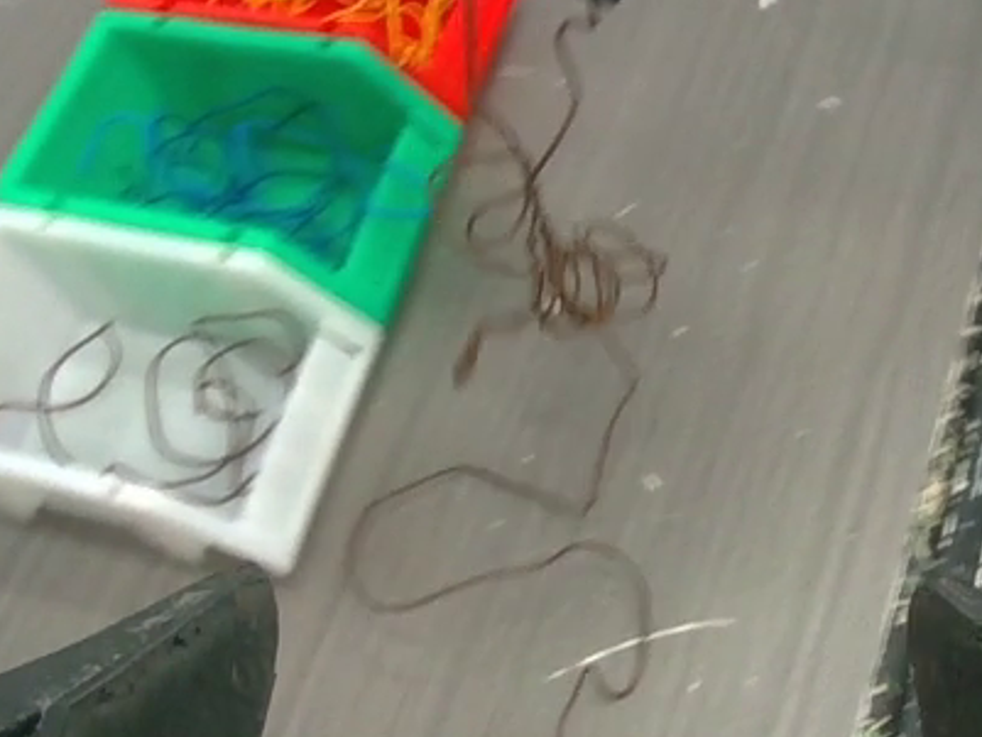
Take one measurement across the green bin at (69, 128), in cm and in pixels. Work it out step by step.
Real size ~ 18.5 cm
Edge pixels: (60, 83), (435, 205)
Size in pixels = sqrt((435 - 60)**2 + (205 - 83)**2) = 394 px
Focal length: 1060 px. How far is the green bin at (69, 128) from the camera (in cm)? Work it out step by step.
Distance from the camera = focal length * real size / size in pixels = 1060 * 18.5 / 394 = 49.8 cm
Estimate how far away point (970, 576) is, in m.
0.447
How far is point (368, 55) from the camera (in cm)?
49.7
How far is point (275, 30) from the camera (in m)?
0.503
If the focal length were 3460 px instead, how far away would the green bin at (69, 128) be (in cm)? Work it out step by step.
Distance from the camera = focal length * real size / size in pixels = 3460 * 18.5 / 394 = 162.5 cm
